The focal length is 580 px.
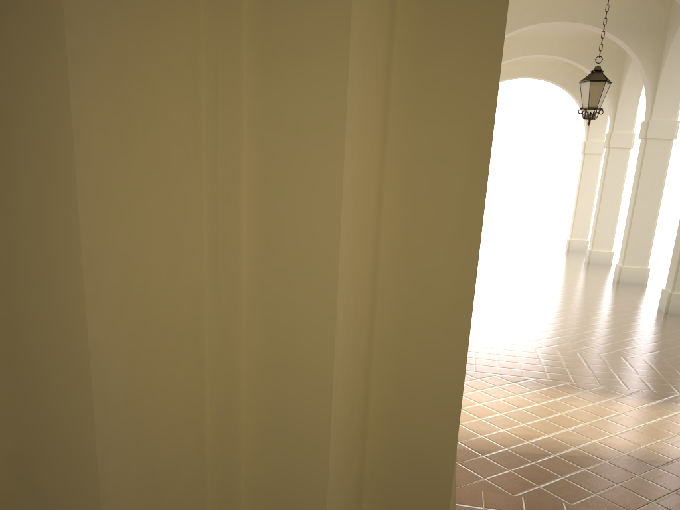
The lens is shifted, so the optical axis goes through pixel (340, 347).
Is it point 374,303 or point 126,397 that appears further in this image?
point 374,303

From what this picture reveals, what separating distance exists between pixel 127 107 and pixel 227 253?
554 mm

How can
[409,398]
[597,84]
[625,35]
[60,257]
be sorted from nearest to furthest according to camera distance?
[60,257] < [409,398] < [597,84] < [625,35]

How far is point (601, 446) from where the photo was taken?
542 cm

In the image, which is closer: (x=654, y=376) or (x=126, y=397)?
(x=126, y=397)

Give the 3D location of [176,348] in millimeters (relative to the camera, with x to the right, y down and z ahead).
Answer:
(-424, 1, 1514)

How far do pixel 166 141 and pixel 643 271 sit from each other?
16.0m

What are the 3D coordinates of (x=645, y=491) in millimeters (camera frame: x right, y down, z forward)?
(2446, 1146, 4652)

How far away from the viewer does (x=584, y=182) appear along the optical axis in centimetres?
2171

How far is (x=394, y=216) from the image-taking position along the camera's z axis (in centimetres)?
268

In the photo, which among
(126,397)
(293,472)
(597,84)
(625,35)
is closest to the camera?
(126,397)

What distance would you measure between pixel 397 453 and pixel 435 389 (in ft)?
1.33

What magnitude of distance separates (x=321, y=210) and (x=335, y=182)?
0.30ft

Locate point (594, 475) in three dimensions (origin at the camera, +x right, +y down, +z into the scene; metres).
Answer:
(2.13, 1.07, 4.87)

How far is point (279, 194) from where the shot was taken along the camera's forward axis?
175cm

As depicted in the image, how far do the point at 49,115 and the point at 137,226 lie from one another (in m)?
0.29

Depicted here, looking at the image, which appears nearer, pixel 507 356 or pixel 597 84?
pixel 507 356

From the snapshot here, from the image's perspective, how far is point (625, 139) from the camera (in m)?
17.7

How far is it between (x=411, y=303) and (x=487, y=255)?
17.7 meters

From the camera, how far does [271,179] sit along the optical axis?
5.73ft

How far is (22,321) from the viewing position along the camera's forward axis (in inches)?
45.4

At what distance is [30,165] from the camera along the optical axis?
1060 mm

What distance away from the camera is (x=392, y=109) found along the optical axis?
2.55m
